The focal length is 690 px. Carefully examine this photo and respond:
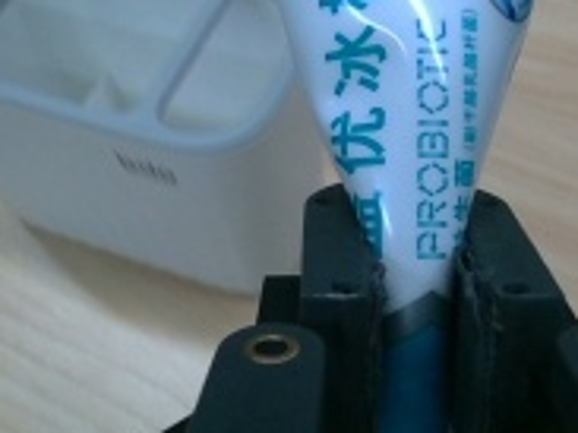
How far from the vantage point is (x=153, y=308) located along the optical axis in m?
0.299

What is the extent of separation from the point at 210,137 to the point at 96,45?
10.5cm

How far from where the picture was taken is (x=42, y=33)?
26.2cm

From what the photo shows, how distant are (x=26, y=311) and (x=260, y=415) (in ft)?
0.889

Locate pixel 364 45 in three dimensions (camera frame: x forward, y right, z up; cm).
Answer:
(8.0, 0.9, 2.0)

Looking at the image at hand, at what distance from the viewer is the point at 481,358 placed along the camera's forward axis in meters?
0.078

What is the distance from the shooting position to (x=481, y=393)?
0.258ft

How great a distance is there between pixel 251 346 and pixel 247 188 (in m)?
0.149

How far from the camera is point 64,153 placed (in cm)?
23.2

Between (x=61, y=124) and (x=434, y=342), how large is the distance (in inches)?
6.21

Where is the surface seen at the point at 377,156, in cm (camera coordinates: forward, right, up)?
(8.4, 1.1, 0.7)

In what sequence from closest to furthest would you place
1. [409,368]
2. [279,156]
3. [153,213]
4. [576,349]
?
[576,349], [409,368], [279,156], [153,213]

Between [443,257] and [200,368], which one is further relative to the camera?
[200,368]

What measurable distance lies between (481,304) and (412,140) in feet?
0.070

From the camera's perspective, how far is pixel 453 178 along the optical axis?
8.4cm

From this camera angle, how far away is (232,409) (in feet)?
0.207

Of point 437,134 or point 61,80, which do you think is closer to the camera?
point 437,134

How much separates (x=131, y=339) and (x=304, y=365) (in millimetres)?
237

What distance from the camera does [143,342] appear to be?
0.956 feet

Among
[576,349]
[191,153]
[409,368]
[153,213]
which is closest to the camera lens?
[576,349]

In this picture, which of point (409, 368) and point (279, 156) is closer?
point (409, 368)

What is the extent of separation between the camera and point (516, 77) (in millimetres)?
345

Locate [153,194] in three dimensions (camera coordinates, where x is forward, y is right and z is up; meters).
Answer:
(0.232, -0.045, 0.007)
